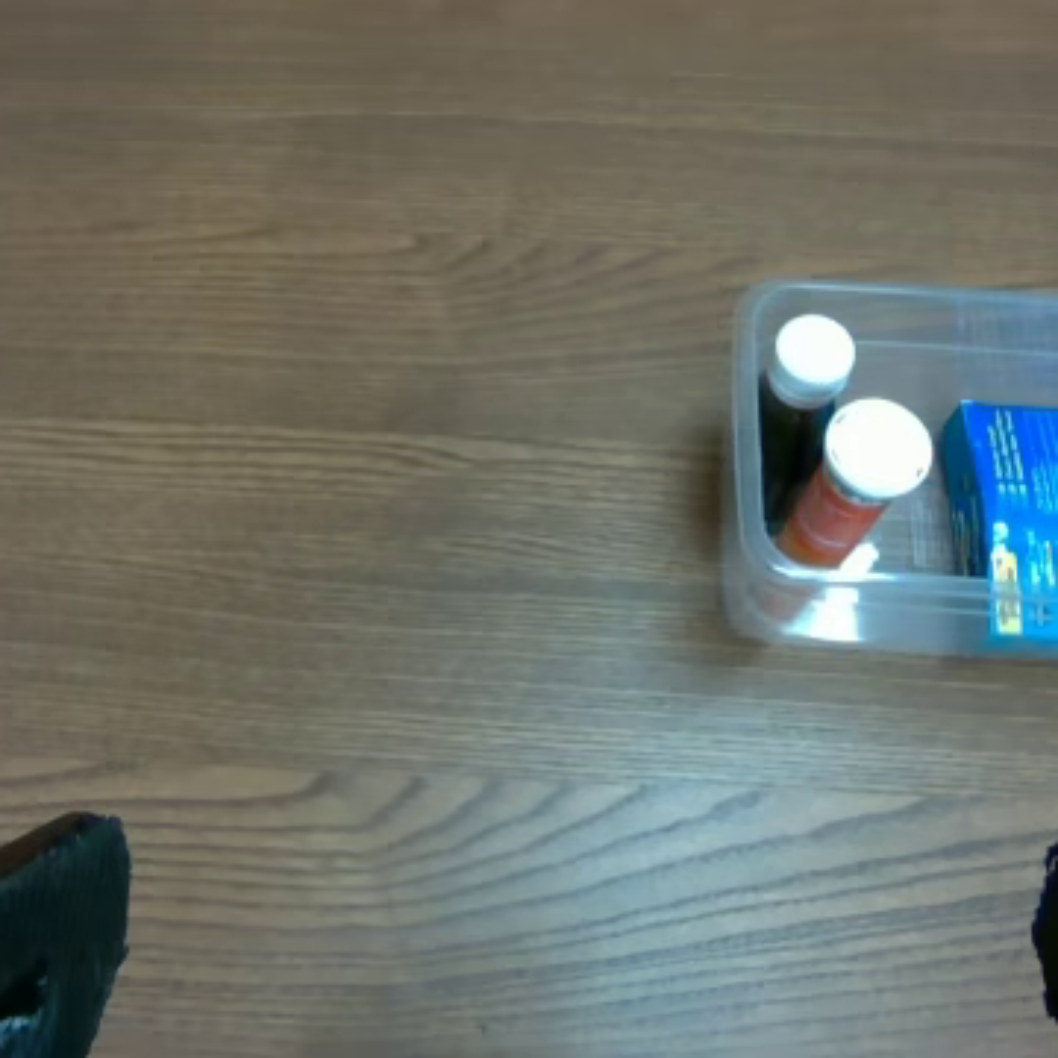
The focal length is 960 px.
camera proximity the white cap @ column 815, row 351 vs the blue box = the white cap
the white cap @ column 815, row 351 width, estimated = 29 millimetres
